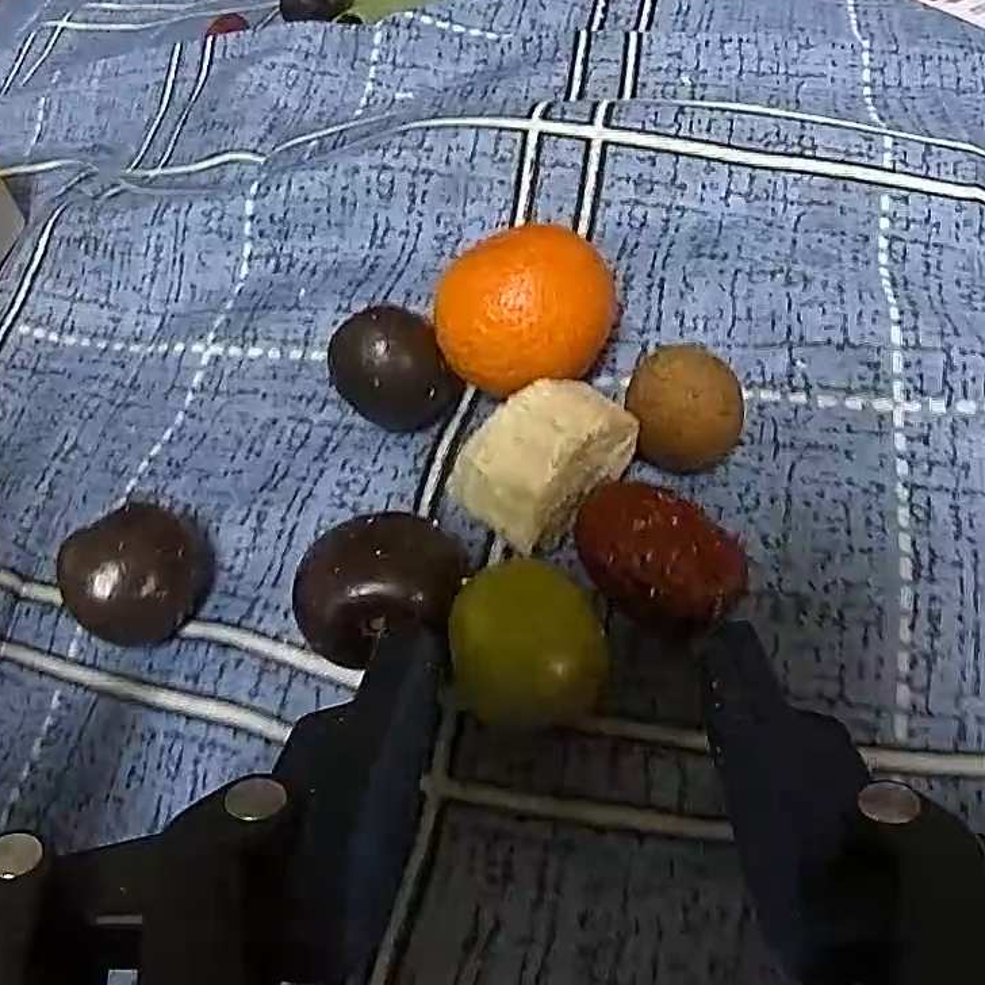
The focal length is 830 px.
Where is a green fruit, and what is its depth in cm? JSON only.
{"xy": [529, 643], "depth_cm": 11.4}
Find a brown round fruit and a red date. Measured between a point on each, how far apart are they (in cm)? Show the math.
Brown round fruit: pixel (685, 406), depth ~ 13.8 cm
Red date: pixel (660, 555), depth ~ 12.6 cm
Gap in the image plane ~ 2.4 cm
Depth gap = 13.8 - 12.6 = 1.2 cm
Distance = sqrt(gap in the image plane**2 + depth gap**2) = sqrt(2.4**2 + 1.2**2) = 2.7 cm
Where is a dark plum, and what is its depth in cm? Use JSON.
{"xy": [376, 589], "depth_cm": 12.5}
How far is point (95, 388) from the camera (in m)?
0.184
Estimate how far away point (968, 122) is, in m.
0.206
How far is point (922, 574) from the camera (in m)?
0.132
